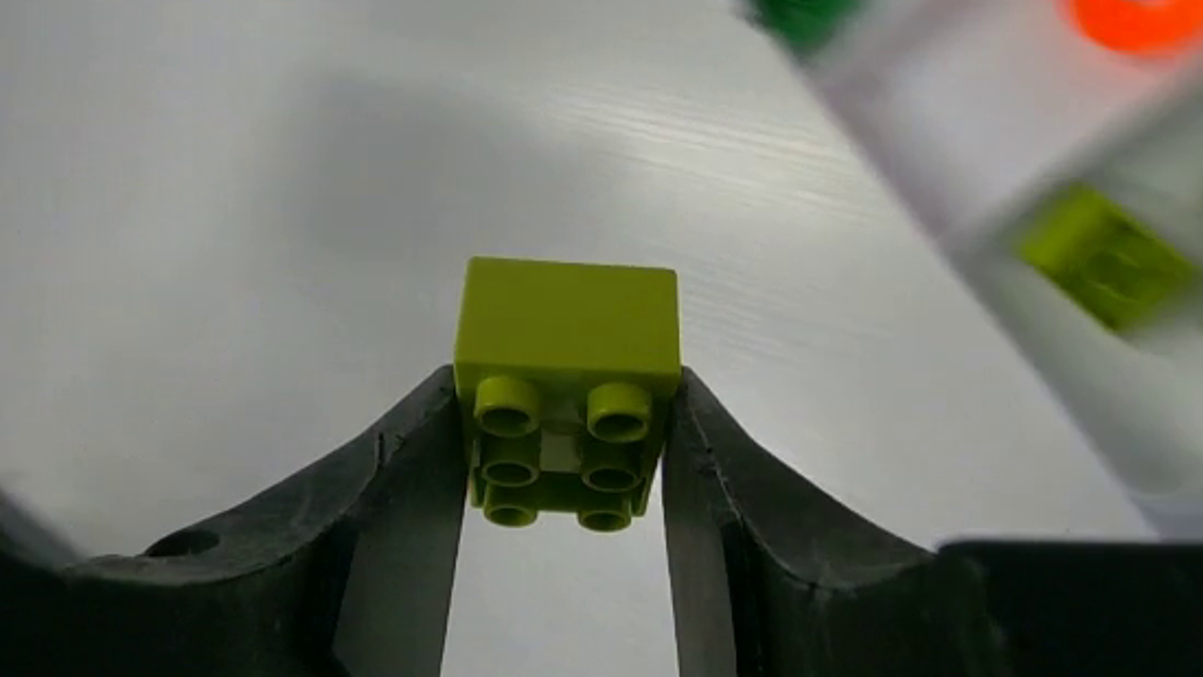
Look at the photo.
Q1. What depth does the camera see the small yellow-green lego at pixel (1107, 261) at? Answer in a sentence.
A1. The scene depth at the small yellow-green lego at pixel (1107, 261) is 27 cm.

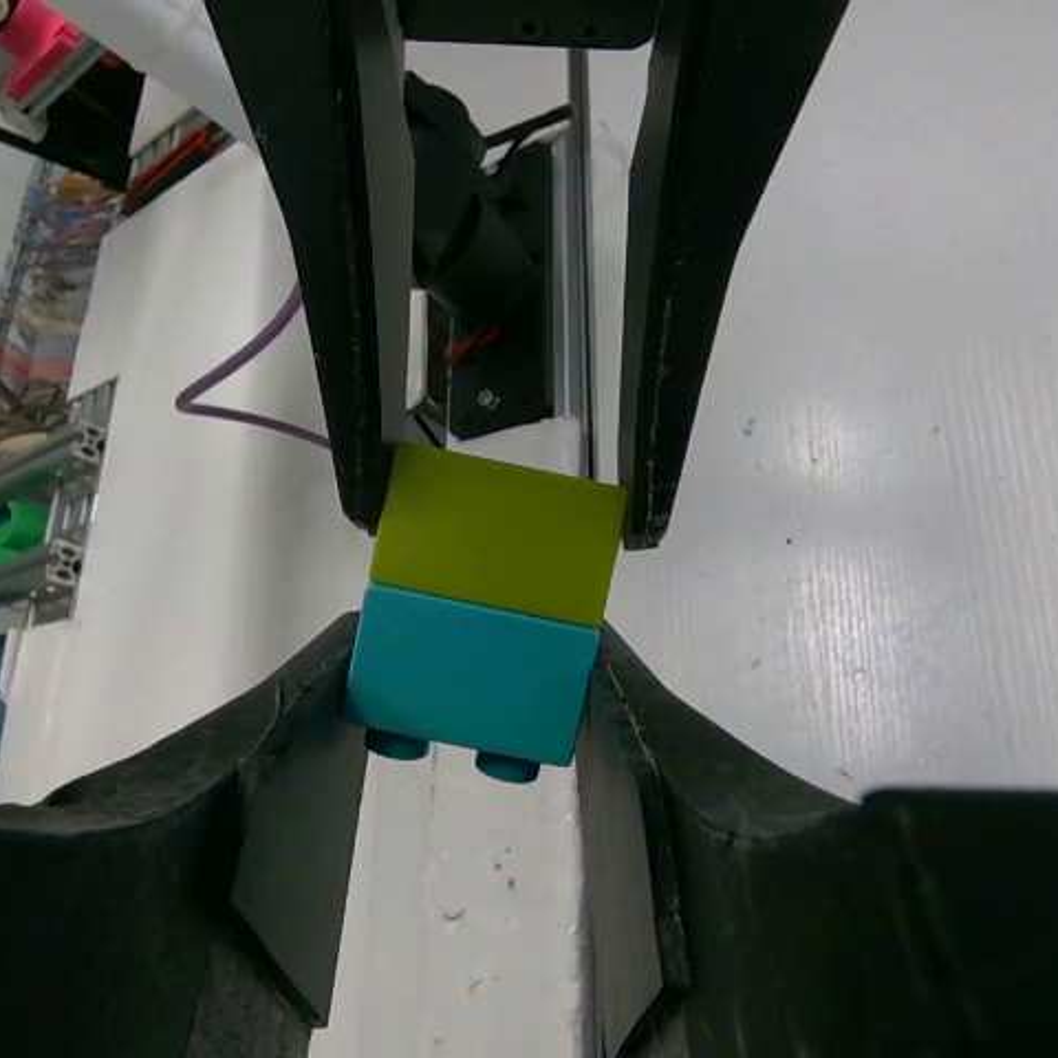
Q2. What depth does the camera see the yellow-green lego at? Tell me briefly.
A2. The scene depth at the yellow-green lego is 11 cm.

